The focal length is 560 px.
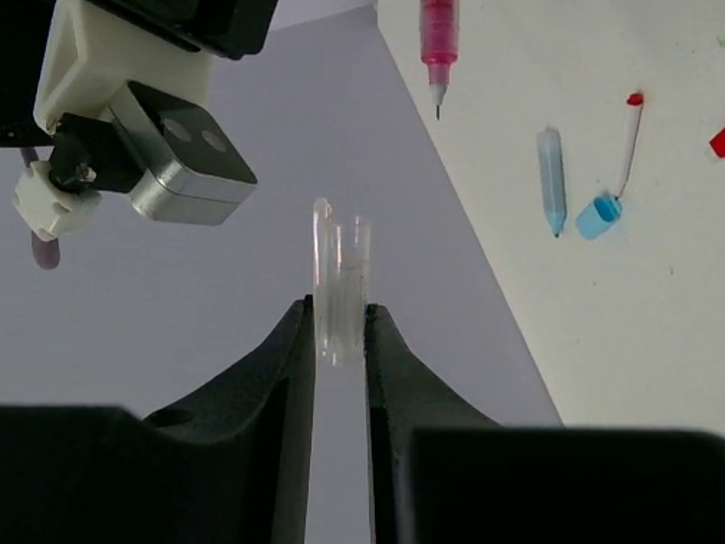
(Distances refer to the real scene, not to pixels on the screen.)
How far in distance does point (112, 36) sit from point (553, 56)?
385 millimetres

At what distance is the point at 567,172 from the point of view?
492mm

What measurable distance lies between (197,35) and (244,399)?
13.1 centimetres

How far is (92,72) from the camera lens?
6.36 inches

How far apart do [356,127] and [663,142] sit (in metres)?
0.55

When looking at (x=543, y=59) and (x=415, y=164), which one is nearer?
(x=543, y=59)

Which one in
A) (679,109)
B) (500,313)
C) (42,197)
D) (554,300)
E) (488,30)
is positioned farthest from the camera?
(500,313)

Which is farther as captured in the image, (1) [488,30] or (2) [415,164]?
(2) [415,164]

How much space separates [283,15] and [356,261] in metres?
0.88

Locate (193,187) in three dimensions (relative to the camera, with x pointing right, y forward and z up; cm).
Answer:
(-5.1, 17.0, 2.6)

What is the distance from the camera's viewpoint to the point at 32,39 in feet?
0.67

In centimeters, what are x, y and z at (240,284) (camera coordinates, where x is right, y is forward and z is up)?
(-16.3, 75.5, -1.7)

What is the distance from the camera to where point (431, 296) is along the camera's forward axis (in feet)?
2.46

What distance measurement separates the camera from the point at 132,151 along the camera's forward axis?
0.541 feet

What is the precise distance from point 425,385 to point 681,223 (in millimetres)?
349

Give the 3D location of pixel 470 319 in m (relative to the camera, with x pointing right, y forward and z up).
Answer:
(0.141, 0.738, -0.062)

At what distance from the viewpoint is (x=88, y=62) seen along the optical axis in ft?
0.52

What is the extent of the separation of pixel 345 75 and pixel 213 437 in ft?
2.91

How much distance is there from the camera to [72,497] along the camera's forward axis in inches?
1.30

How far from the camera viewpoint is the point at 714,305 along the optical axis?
0.37 meters

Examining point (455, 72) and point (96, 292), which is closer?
point (455, 72)

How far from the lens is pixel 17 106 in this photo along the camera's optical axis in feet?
0.68

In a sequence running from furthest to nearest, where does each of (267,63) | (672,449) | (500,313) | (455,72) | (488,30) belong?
(267,63) > (500,313) > (455,72) > (488,30) > (672,449)
